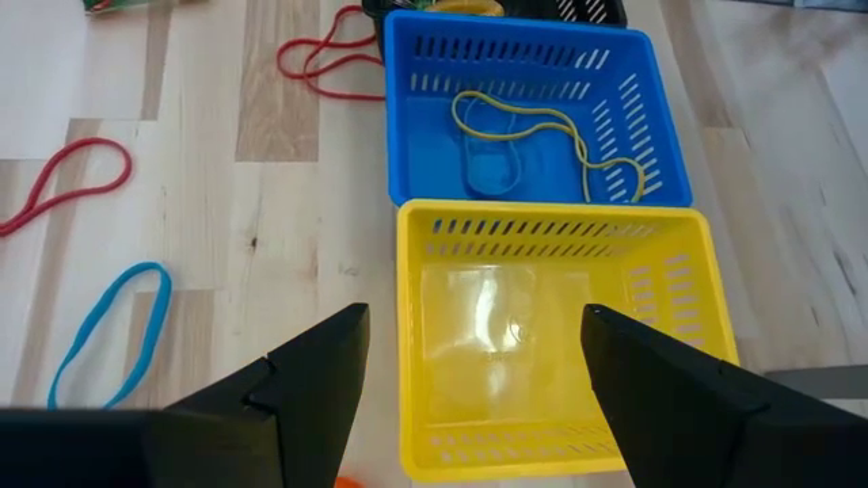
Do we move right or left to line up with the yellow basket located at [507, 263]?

Right

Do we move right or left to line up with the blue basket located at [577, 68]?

Right

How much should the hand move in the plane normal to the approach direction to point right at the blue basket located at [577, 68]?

77 mm to the right, 63 mm up

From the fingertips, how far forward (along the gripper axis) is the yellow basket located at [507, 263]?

136 mm

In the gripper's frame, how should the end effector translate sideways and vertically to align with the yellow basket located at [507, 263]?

31 mm to the right, 42 mm down

